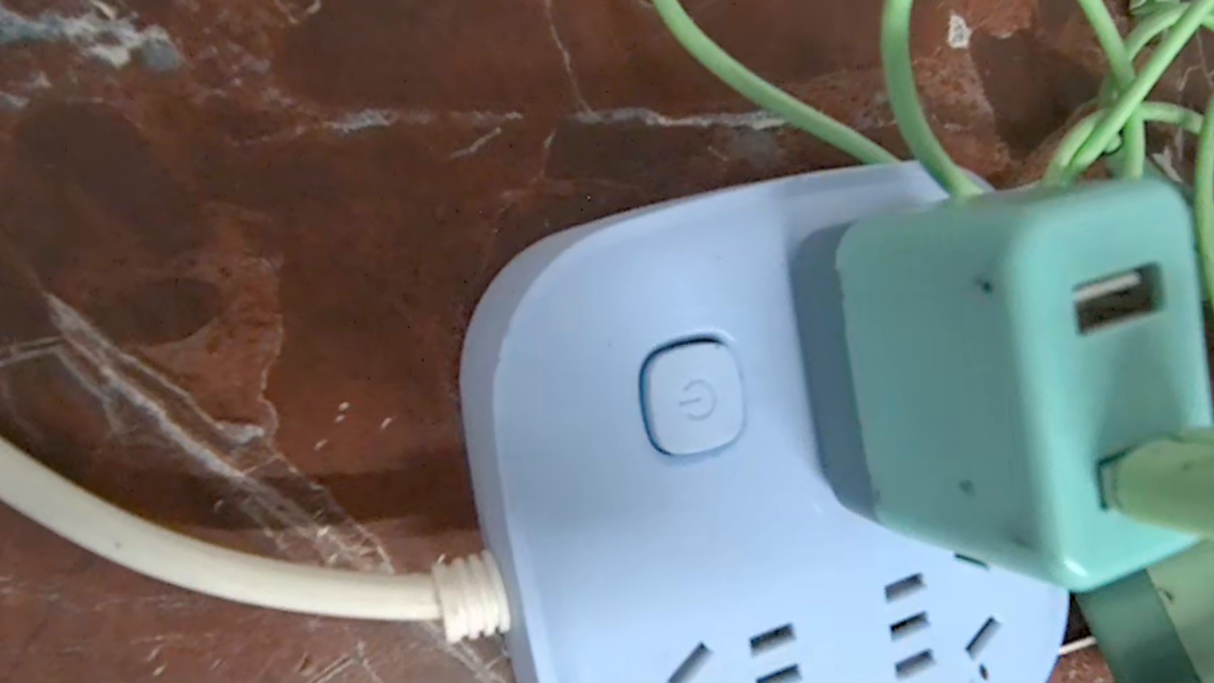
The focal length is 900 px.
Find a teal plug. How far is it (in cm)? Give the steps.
Location: (1026, 344)
Edge pixels: (1007, 193), (1055, 581)
Apparent span = √((1055 - 1007)² + (581 - 193)²) = 391 px
Real span ≈ 4.0 cm
Distance from the camera = focal length × real span / apparent span = 900 × 4.0 / 391 = 9.2 cm
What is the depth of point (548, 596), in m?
0.13
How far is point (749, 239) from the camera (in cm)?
13.3
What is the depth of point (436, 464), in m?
0.15
